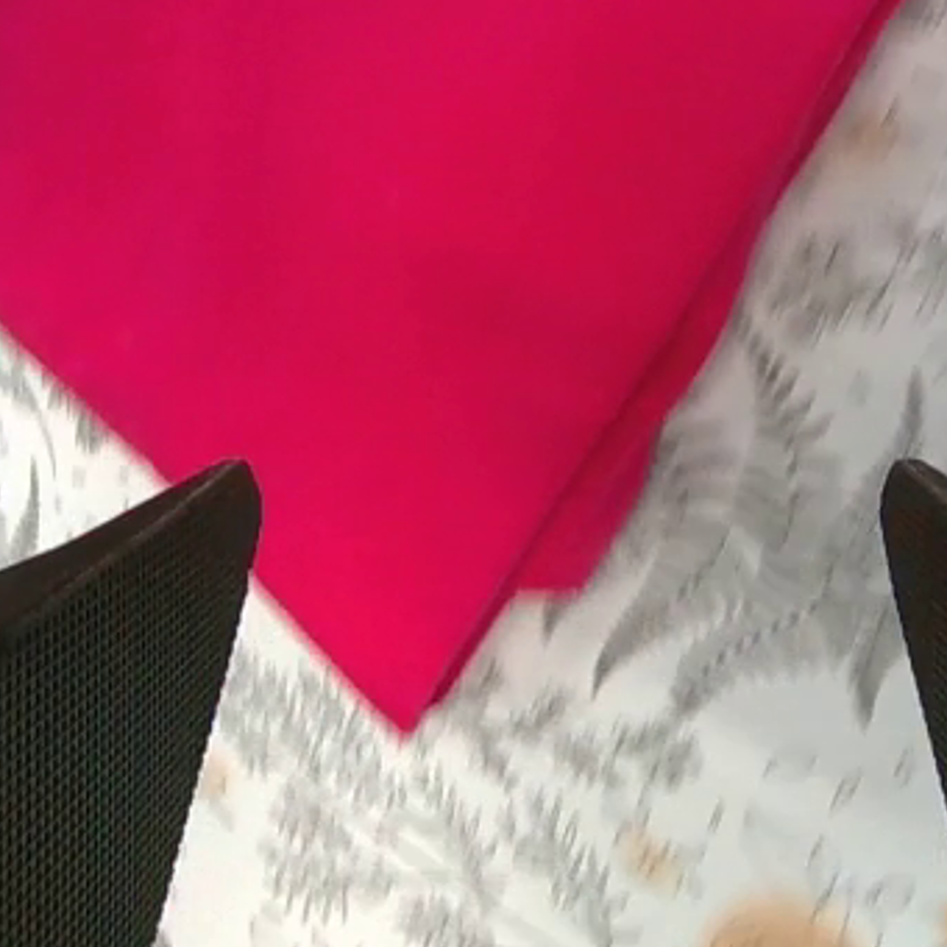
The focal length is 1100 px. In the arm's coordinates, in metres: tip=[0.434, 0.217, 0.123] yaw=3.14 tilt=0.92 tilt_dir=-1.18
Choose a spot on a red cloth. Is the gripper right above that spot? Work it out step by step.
Red cloth: at (399, 26)
Spot straight below the gripper: (791, 410)
Gap right in the picture ≈ -0.084 m
Gap up in the picture ≈ 0.088 m
Picture right, in the arm's axes = (cos(yaw), sin(yaw)) = (cos(3.14), sin(3.14)) = (-1.000, 0.002)
Picture up, in the arm's axes = (-sin(yaw), cos(yaw)) = (-0.002, -1.000)
Move = gap right × picture right + gap up × picture up = -0.084 × (-1.000, 0.002) + 0.088 × (-0.002, -1.000) = (0.084, -0.088) m
New position = tip + move = (0.434, 0.217) + (0.084, -0.088) = (0.518, 0.129) m
Length of the move = √(0.084² + (-0.088)²) = 0.122 m
Lined up (within 0.02 m)? 0.122 ≥ 0.02, so no
